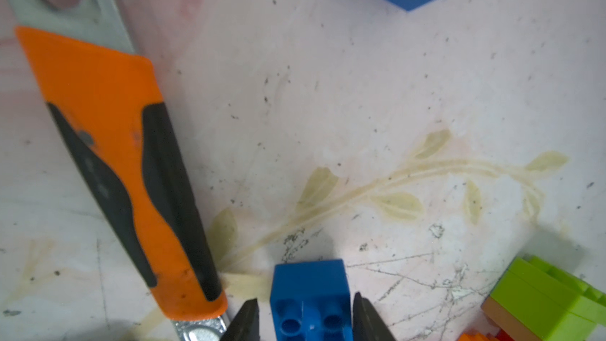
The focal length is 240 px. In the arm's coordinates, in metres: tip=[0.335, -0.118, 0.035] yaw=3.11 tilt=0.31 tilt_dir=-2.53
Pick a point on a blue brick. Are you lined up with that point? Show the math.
Blue brick: at (310, 291)
Where the gripper would land: (306, 314)
Error right in the image ≈ 0.002 m
Error up in the image ≈ 0.007 m
Image right, in the arm's axes = (cos(yaw), sin(yaw)) = (cos(3.11), sin(3.11)) = (-1.000, 0.032)
Image up, in the arm's axes = (-sin(yaw), cos(yaw)) = (-0.032, -1.000)
Move = error right × image right + error up × image up = 0.002 × (-1.000, 0.032) + 0.007 × (-0.032, -1.000) = (-0.002, -0.007) m
Target = tip + move = (0.335, -0.118) + (-0.002, -0.007) = (0.333, -0.125) m
Length of the move = √((-0.002)² + (-0.007)²) = 0.007 m
Lined up (within 0.02 m)? 0.007 < 0.02, so yes
